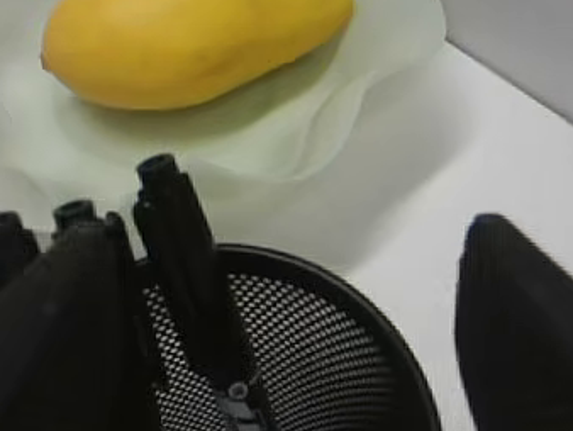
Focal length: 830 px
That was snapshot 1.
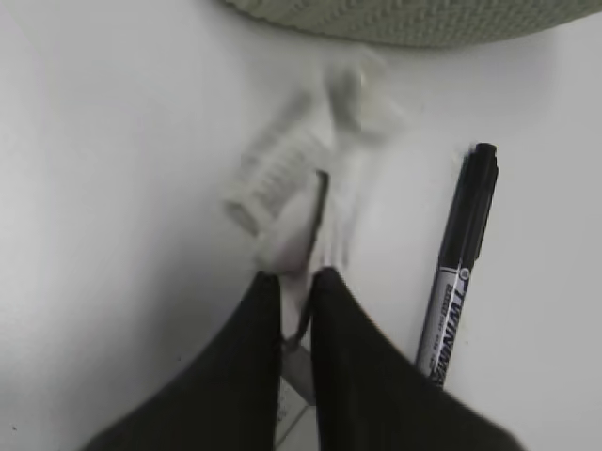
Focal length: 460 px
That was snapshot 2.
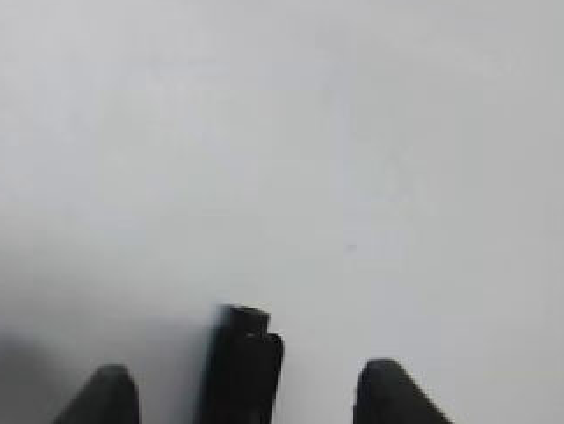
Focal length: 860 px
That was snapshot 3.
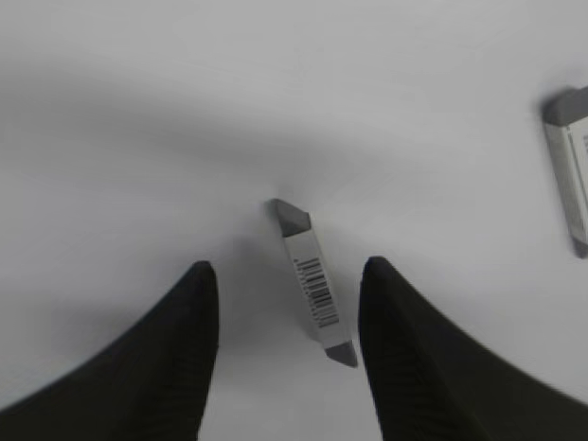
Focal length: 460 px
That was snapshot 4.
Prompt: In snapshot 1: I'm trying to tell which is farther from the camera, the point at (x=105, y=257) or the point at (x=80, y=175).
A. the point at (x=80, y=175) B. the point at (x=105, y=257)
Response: A

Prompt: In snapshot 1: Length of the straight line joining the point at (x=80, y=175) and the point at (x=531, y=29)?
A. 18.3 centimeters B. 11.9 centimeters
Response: A

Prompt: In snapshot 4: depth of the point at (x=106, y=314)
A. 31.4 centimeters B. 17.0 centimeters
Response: B

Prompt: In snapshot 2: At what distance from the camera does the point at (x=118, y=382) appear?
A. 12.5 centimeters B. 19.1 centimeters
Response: A

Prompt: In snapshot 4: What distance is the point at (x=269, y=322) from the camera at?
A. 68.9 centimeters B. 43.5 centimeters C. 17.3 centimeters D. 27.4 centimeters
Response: C

